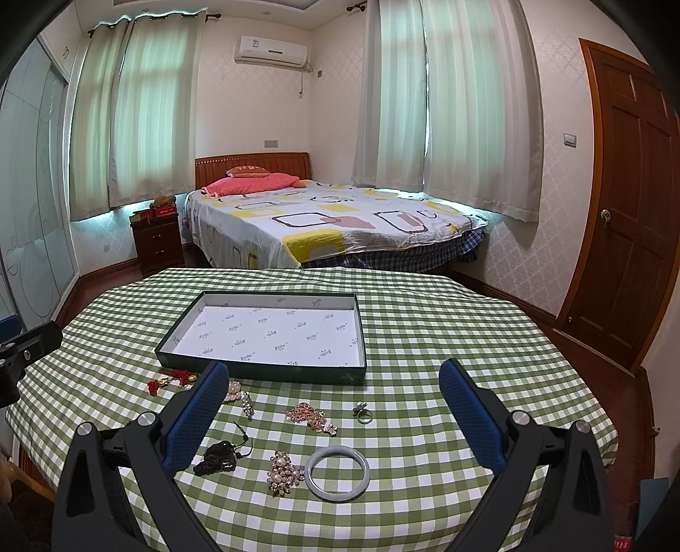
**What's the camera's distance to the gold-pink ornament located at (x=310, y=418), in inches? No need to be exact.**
12

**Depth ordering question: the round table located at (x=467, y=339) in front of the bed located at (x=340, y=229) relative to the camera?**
yes

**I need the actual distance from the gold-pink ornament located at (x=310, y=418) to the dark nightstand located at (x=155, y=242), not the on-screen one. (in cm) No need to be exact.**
229

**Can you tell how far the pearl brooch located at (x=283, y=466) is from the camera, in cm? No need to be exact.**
22

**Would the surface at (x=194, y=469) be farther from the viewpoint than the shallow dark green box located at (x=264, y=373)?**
no

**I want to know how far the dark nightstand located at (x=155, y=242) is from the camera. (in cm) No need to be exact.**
190

